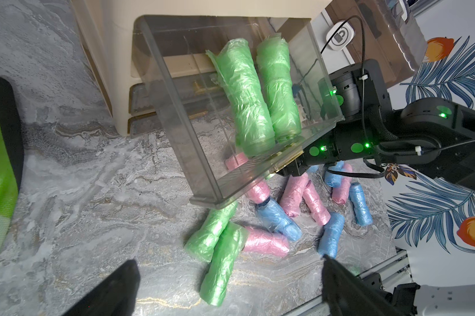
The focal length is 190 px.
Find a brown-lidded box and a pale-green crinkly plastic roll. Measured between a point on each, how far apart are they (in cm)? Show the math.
Brown-lidded box: pixel (395, 41), depth ~ 39.4 cm
Pale-green crinkly plastic roll: pixel (273, 53), depth ~ 21.8 cm
Offset across the image ~ 31.3 cm
Depth offset = 39.4 - 21.8 = 17.6 cm
Total distance = sqrt(offset across the image**2 + depth offset**2) = sqrt(31.3**2 + 17.6**2) = 35.9 cm
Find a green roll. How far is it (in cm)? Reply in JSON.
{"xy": [233, 237], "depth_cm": 32.4}
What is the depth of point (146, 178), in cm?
30.9
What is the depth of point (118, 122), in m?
0.251
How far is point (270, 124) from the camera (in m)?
0.206
